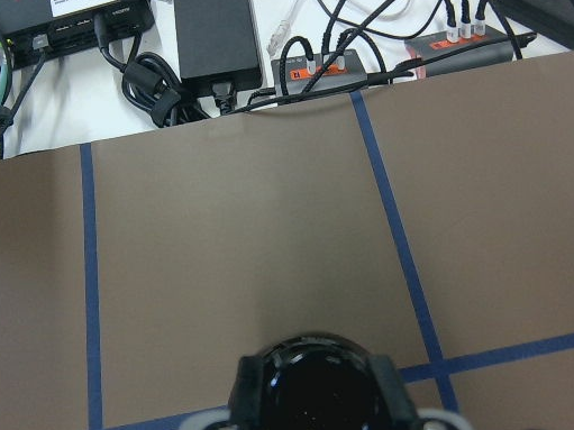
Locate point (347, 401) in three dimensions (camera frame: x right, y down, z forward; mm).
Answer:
(17, 52, 148)

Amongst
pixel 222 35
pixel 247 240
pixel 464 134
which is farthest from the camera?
pixel 222 35

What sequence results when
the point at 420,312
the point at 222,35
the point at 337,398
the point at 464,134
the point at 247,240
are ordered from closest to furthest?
the point at 337,398 → the point at 420,312 → the point at 247,240 → the point at 464,134 → the point at 222,35

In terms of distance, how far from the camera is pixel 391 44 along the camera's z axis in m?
0.570

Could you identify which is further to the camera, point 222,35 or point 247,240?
point 222,35

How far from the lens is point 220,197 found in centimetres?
42.6

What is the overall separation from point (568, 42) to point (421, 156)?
0.849 ft

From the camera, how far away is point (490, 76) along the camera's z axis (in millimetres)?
461

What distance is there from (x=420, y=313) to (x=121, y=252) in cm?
23.4

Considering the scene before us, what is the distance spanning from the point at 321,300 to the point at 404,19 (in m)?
0.362

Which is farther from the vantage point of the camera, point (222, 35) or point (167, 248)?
point (222, 35)

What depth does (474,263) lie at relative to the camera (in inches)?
15.54

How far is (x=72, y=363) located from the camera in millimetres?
378

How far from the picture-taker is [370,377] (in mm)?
149

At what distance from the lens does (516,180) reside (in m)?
0.420

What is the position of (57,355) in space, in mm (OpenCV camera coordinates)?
(-168, 103, 381)

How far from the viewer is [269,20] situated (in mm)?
593

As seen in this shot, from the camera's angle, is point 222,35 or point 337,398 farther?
point 222,35

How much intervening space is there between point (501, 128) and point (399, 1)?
0.787 ft

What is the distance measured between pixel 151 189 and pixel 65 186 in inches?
2.91

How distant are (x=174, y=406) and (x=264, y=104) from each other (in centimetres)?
25.3

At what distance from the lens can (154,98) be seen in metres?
0.522

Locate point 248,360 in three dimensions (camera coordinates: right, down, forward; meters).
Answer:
(-0.011, 0.043, 0.154)
